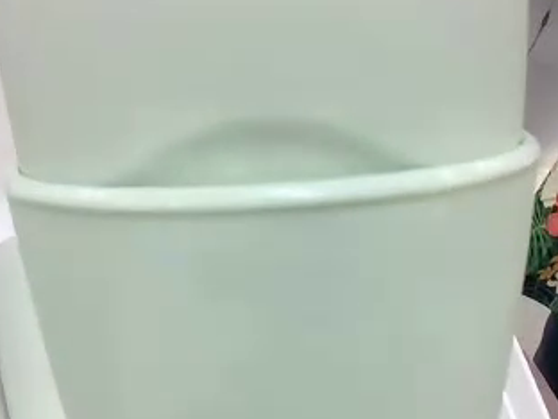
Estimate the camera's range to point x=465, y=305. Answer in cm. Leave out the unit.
6.9
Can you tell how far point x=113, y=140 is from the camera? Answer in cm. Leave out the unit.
6.1
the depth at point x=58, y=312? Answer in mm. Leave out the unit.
72
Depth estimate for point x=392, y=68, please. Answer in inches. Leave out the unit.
2.3
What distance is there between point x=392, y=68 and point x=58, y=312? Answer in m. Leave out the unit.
0.046
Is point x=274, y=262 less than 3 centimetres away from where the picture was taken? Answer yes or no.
no
